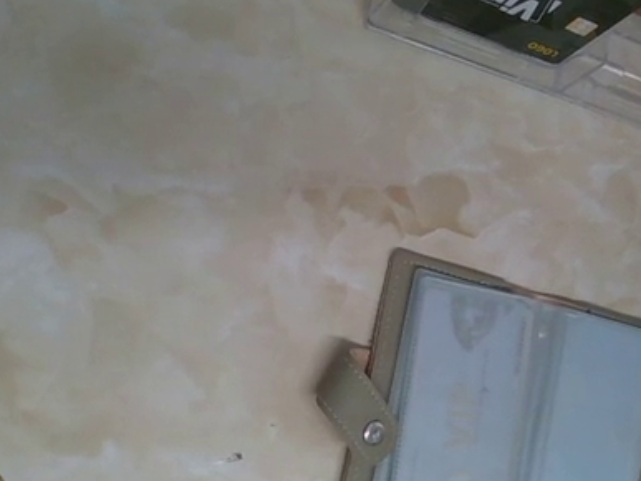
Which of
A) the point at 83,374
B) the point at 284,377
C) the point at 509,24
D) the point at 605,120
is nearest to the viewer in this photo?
the point at 83,374

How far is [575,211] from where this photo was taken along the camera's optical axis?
302 mm

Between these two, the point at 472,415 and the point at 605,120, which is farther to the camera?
the point at 605,120

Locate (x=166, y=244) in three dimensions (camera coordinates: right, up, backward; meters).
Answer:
(-0.054, -0.002, -0.232)

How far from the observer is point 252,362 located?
240 millimetres

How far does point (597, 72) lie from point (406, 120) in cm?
10.8

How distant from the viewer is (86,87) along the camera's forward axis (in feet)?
0.744

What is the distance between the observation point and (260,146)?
9.77 inches

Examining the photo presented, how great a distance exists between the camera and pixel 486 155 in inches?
11.26

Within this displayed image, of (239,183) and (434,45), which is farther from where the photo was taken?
(434,45)

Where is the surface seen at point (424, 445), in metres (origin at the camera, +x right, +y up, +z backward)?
(0.041, -0.081, -0.254)

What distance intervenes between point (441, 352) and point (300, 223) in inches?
3.02

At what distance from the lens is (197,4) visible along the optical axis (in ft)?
0.800

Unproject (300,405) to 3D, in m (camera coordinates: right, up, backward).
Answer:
(-0.007, -0.063, -0.245)

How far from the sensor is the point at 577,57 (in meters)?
0.306

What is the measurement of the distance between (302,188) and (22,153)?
0.098m

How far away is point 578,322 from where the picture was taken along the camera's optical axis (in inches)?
11.29

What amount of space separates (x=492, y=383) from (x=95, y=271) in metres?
0.163

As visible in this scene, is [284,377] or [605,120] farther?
[605,120]

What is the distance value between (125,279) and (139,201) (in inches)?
1.09

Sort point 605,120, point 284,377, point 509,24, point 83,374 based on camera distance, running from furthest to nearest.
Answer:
point 605,120 > point 509,24 > point 284,377 > point 83,374

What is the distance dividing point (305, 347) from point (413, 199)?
0.249ft

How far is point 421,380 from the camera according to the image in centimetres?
25.6
